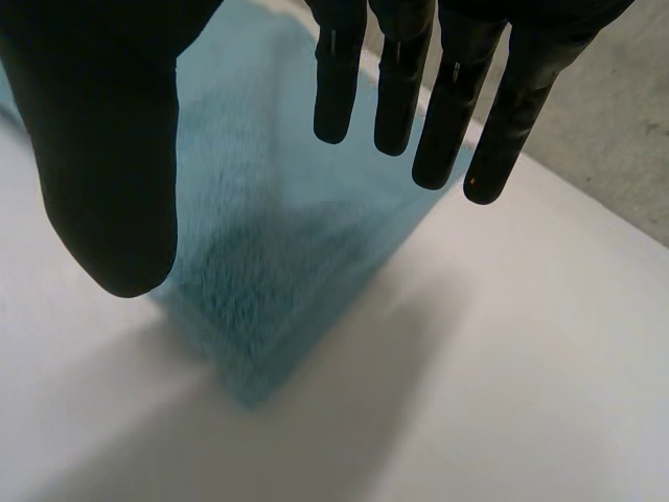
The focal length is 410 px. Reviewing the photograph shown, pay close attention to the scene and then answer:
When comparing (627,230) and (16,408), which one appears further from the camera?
(627,230)

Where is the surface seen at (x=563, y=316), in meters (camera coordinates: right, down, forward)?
(0.157, 0.046, 0.275)

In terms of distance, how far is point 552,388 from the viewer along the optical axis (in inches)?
8.99

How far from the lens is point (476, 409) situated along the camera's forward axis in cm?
20.3

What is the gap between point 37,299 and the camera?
0.17m

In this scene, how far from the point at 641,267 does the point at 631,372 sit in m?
0.22

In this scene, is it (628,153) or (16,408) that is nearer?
(16,408)

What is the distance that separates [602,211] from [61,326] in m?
0.60

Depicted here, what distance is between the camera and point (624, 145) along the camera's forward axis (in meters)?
0.53

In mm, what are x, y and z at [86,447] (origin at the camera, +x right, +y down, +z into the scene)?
(-87, 71, 145)

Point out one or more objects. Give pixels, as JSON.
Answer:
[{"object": "towel", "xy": [283, 242]}]

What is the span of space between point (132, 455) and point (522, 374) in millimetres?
195

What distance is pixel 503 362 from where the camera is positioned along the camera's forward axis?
9.00 inches

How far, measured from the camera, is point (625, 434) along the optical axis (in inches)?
8.80

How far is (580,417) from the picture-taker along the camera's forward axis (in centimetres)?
22.1

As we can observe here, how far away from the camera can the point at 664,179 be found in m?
0.52

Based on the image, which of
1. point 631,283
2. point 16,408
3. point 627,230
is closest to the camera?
point 16,408

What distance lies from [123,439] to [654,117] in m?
0.64
